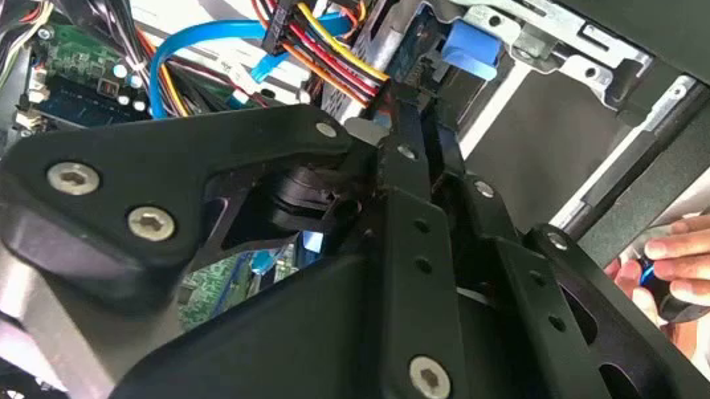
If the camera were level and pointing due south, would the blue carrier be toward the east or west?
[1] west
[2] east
[1] west

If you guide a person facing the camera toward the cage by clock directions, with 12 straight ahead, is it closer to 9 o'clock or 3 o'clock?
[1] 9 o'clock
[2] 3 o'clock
[1] 9 o'clock

